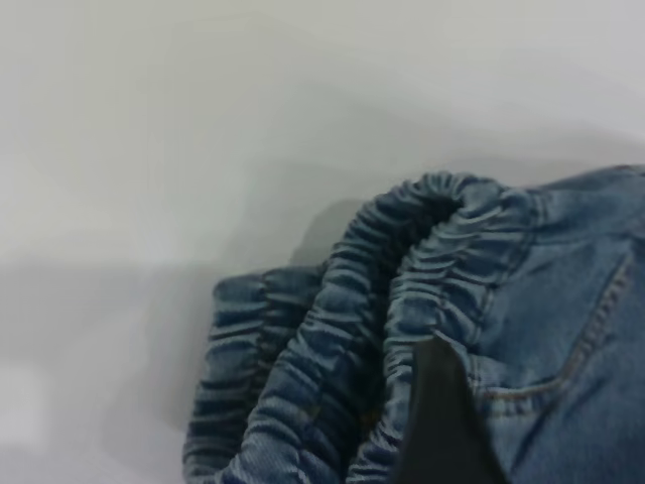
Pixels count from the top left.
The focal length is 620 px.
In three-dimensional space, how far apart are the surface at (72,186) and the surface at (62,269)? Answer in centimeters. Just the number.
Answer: 2.8
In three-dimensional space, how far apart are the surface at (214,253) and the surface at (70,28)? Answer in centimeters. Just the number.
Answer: 9.0
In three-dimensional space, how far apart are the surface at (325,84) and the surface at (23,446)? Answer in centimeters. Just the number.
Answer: 16.1
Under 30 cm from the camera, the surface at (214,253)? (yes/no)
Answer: yes
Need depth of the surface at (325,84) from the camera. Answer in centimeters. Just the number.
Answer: 24.0
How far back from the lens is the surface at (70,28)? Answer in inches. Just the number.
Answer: 8.3
